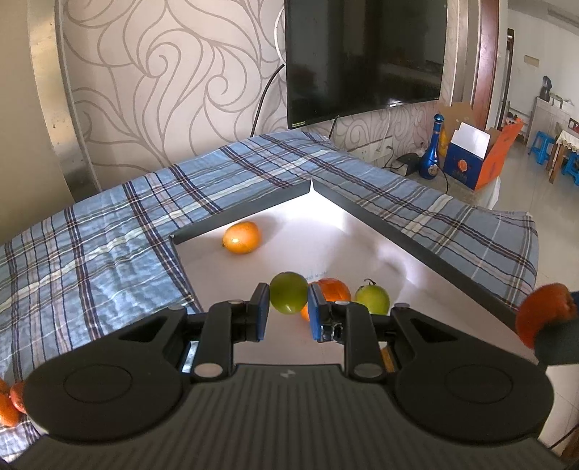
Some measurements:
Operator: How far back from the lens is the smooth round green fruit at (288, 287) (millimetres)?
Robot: That's 154 mm.
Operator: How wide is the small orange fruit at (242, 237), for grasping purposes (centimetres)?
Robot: 3.8 cm wide.
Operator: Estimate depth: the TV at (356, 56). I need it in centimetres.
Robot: Somewhere near 62.8 cm.
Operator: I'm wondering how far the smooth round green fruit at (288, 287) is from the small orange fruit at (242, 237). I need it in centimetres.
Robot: Looks like 11.7 cm.
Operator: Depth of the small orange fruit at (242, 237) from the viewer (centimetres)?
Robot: Estimated at 25.8 cm.
